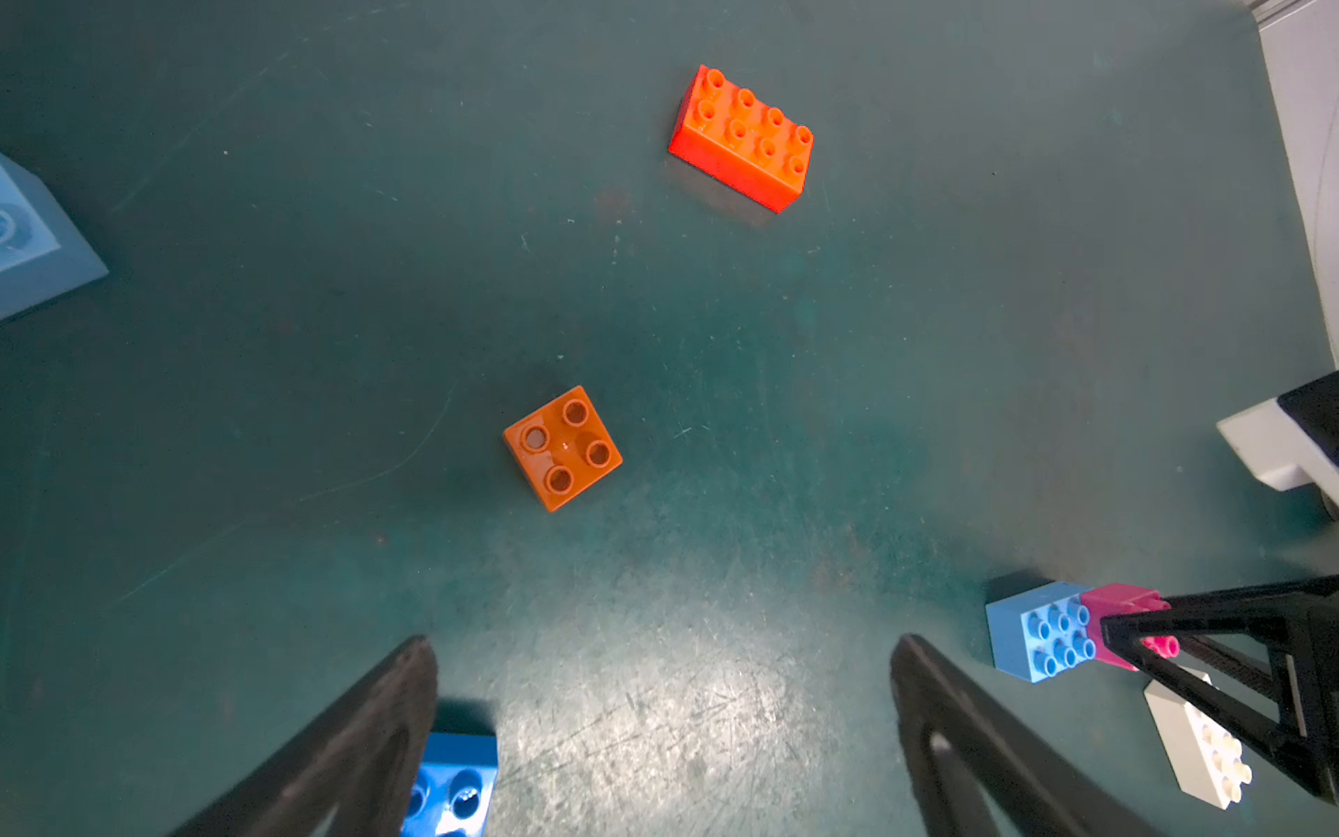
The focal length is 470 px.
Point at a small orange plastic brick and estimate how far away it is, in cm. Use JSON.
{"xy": [736, 137], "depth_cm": 20.8}
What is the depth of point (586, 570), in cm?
17.9
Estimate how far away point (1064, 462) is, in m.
0.28
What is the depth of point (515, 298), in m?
0.18
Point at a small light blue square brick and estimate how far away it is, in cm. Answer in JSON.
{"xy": [1039, 620], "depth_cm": 23.1}
